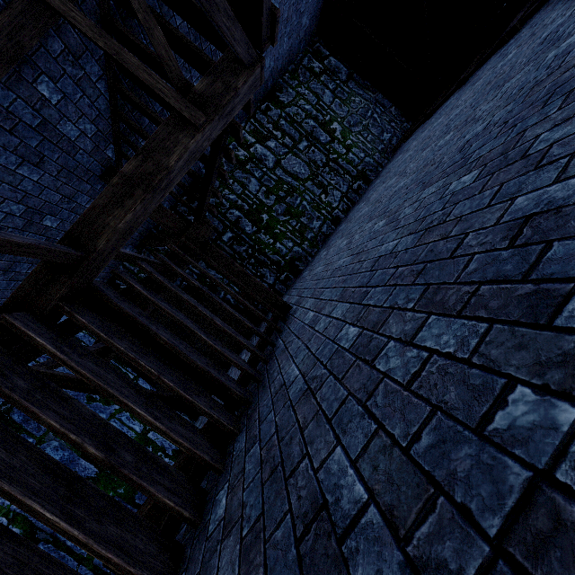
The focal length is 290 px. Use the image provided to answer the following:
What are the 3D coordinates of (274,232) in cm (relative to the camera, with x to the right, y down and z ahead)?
(-38, -160, 834)

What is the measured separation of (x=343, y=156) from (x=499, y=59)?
4524 mm

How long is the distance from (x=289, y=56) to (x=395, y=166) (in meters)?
4.72

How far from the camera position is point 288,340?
3701 millimetres

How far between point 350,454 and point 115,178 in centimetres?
287

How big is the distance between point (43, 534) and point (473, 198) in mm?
4410

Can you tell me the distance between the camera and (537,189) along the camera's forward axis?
1356 millimetres

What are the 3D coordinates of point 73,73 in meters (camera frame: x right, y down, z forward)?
(-2.53, -2.53, 3.40)

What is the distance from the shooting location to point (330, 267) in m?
4.76

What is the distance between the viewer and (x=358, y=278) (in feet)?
9.43

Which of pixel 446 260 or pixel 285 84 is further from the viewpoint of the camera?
pixel 285 84

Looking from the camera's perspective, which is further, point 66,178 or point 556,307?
point 66,178

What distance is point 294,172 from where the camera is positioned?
8438 mm

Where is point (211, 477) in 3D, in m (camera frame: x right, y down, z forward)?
(-0.68, 1.71, 2.59)

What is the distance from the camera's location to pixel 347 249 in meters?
4.54

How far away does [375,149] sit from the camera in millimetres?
8742

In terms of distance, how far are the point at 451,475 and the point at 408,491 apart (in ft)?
0.50

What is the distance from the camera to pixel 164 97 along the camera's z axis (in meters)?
2.62

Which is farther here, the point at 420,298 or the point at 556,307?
the point at 420,298

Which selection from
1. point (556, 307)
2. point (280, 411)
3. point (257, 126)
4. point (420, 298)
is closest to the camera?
point (556, 307)

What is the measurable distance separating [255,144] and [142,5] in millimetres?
5788

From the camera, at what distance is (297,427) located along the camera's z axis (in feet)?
5.92

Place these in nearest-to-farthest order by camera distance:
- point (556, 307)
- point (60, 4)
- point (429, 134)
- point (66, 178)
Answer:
point (556, 307)
point (60, 4)
point (66, 178)
point (429, 134)
